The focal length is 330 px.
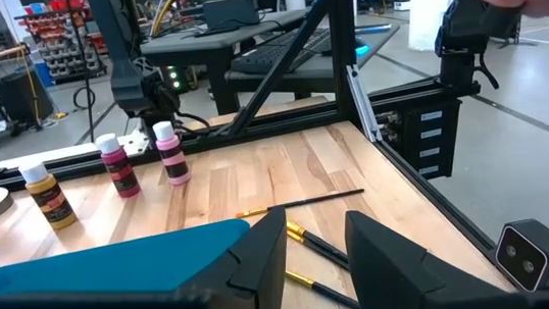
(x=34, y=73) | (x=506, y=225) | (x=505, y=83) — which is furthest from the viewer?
(x=34, y=73)

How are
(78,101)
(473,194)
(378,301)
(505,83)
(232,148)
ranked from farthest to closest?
(78,101) > (505,83) > (473,194) > (232,148) > (378,301)

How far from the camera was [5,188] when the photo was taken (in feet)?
2.006

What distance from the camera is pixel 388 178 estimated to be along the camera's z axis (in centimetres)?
45.4

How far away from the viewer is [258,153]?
23.21 inches

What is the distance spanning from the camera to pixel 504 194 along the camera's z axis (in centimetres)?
158.8

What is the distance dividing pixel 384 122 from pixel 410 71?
292.1 centimetres

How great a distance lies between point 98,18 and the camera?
51.7 centimetres

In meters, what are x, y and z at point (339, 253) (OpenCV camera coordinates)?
(0.068, 0.103, 0.339)

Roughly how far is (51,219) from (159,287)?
0.243 metres

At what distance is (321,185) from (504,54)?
4.151 metres

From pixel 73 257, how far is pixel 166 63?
2.469 feet

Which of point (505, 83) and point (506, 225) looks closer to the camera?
point (506, 225)

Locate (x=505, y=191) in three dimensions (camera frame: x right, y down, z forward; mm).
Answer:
(1166, 185, 1610)

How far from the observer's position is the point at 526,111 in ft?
7.637

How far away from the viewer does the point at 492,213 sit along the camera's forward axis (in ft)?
4.887

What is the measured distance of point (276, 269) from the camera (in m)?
0.080

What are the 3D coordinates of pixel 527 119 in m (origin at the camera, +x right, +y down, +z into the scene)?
(1.751, -0.241, 2.219)

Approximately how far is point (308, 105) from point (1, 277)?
1.811 ft

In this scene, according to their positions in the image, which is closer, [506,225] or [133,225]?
[506,225]

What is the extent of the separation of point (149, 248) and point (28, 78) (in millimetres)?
4185

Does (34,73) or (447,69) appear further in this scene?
(34,73)

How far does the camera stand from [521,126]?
7.038 feet
